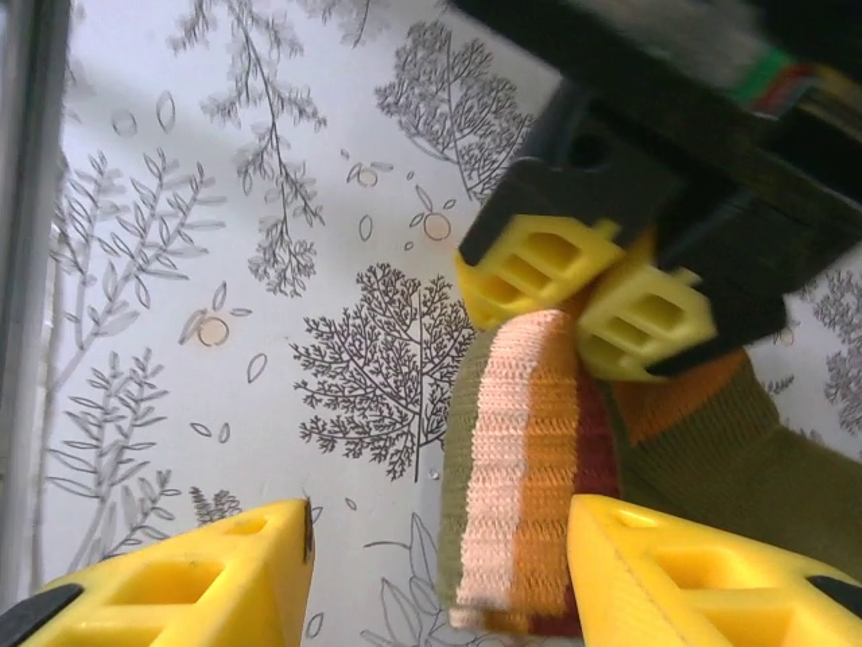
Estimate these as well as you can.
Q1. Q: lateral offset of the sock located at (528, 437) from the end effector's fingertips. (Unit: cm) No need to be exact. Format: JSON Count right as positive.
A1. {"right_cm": 2}

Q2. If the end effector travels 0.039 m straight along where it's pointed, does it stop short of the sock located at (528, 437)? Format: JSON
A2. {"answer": false}

